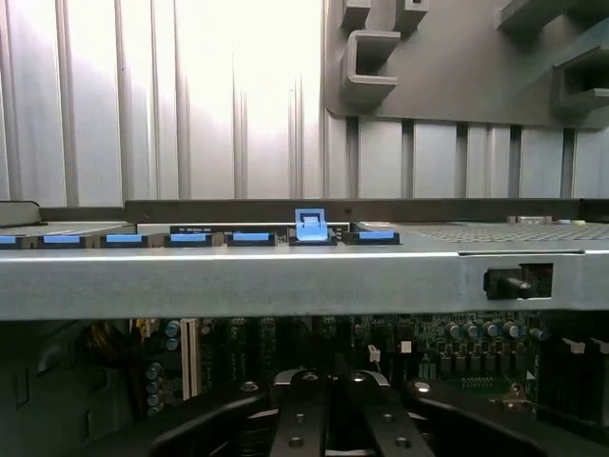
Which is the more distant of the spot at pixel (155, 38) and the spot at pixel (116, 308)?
The spot at pixel (155, 38), it's more distant.
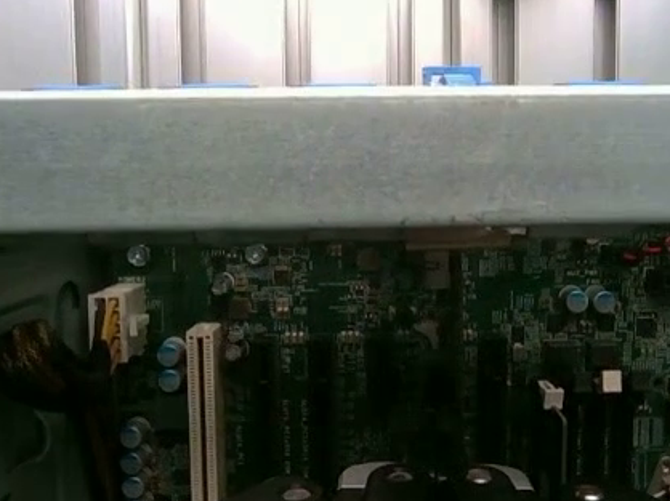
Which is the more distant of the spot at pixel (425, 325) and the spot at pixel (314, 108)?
The spot at pixel (425, 325), it's more distant.
